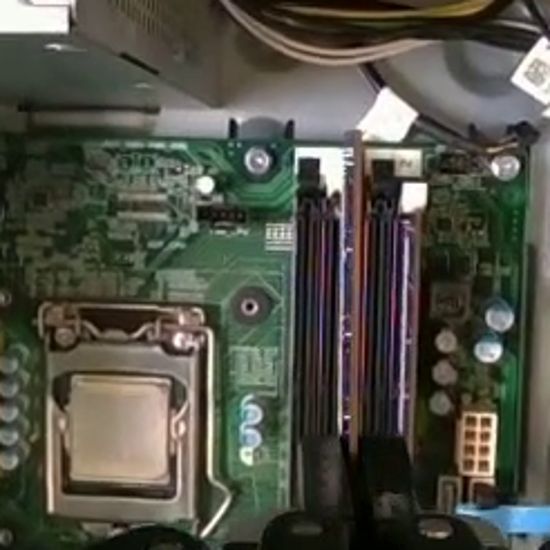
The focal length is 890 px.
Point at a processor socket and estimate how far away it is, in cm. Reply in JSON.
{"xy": [128, 365], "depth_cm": 26.3}
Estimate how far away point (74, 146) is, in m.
0.27
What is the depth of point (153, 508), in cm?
26.7
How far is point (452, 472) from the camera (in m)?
0.26
